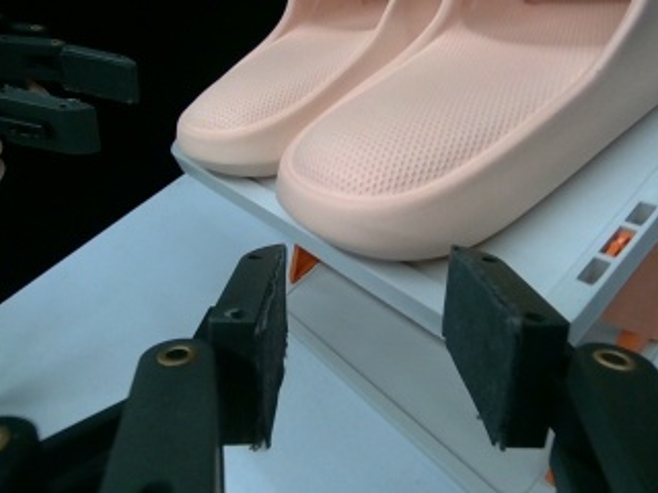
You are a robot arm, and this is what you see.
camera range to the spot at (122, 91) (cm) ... 25.4
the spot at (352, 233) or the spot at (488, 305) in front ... spot at (488, 305)
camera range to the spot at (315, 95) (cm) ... 19.5
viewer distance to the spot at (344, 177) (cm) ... 13.5
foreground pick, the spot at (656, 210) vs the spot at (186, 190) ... spot at (656, 210)
